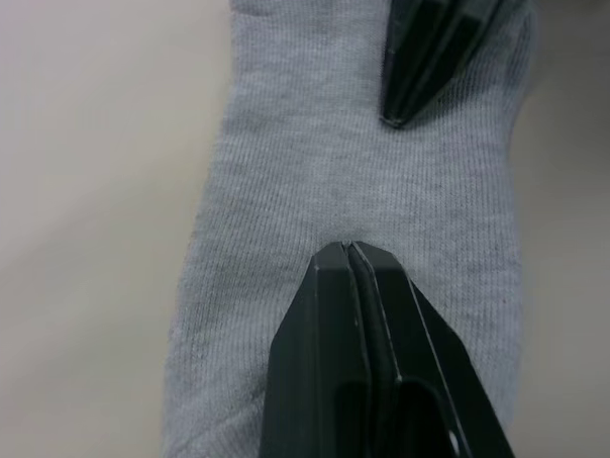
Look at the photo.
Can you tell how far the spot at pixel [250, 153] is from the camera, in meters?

0.103

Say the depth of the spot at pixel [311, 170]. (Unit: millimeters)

104

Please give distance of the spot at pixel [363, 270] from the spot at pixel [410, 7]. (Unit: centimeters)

6.1

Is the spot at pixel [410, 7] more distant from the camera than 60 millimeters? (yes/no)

Yes

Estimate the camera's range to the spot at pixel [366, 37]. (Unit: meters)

0.114

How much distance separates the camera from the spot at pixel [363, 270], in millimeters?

76

